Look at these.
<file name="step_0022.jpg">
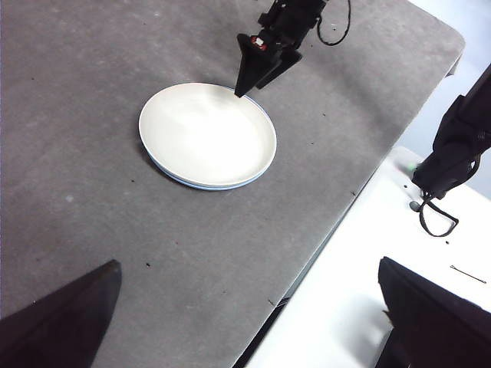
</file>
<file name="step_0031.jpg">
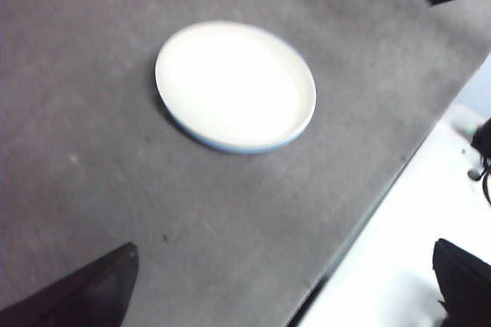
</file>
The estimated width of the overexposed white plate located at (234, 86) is 201 mm.
